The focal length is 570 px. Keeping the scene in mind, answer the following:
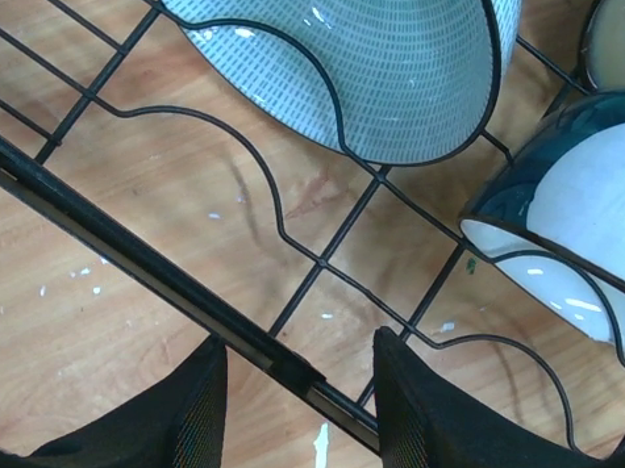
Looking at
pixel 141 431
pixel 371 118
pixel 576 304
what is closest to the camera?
pixel 141 431

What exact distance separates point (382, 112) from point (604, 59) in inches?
3.81

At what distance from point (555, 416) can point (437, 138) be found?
0.409 feet

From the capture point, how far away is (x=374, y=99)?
0.189 metres

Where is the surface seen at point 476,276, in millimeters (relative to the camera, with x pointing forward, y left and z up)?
(219, -63, -17)

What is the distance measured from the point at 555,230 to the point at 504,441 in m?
0.060

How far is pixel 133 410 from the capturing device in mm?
88

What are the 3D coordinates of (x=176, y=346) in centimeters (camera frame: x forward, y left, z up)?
(19.9, 4.8, -4.0)

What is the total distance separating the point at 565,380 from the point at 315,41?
0.159 metres

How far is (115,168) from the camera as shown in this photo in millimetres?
201

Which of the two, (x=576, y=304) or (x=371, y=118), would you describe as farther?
(x=371, y=118)

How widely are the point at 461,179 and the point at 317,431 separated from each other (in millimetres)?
110

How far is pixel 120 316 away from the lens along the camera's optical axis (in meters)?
0.197

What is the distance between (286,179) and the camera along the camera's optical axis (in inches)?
8.27

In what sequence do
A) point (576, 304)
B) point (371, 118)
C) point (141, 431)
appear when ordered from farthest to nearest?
point (371, 118)
point (576, 304)
point (141, 431)

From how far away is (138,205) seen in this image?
0.201m

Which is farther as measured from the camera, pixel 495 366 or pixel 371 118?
pixel 495 366

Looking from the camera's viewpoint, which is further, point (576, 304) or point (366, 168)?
point (366, 168)

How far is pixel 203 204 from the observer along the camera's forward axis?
20.5 cm

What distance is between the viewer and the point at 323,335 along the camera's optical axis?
207mm

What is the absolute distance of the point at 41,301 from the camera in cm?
19.3

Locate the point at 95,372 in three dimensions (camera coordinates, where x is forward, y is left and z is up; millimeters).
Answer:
(194, 76, -48)

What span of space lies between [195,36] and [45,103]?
57 millimetres
